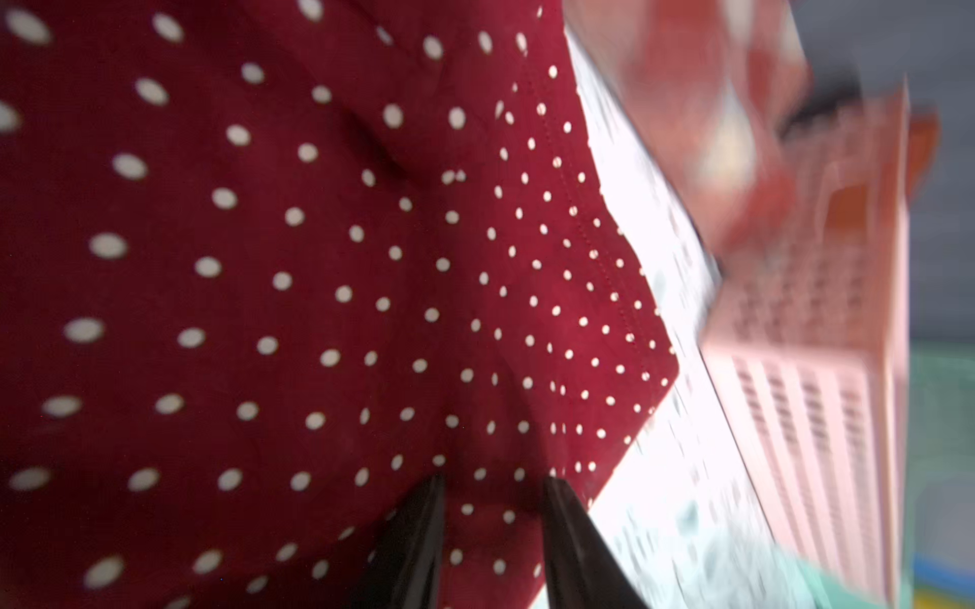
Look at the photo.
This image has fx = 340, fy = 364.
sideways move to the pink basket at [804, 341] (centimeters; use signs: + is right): 16.9
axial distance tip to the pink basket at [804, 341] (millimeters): 92
